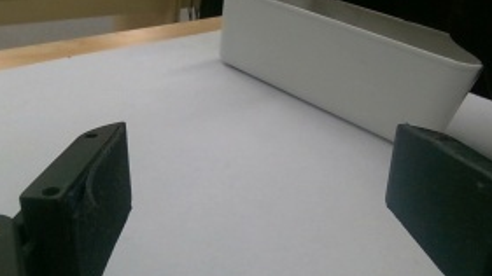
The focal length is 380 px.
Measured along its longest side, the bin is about 26 cm.
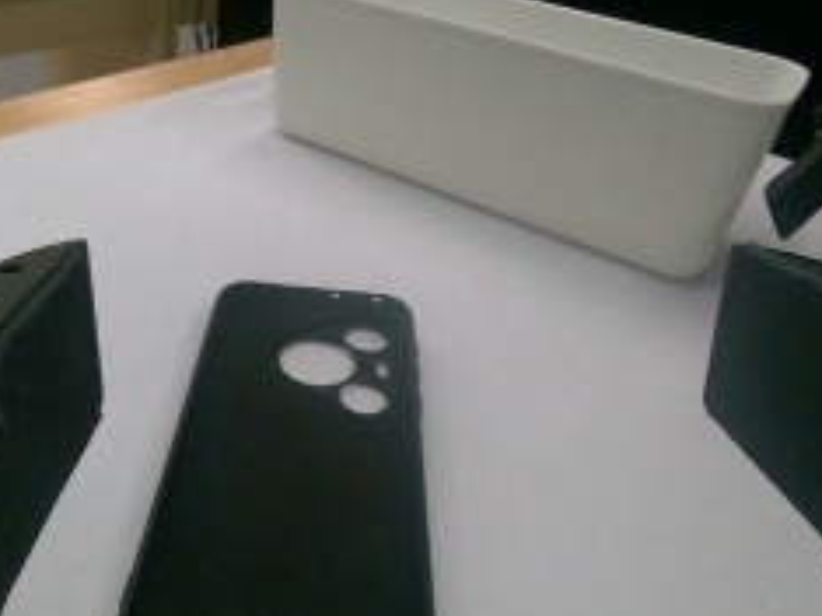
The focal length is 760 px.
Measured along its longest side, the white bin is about 26 cm.
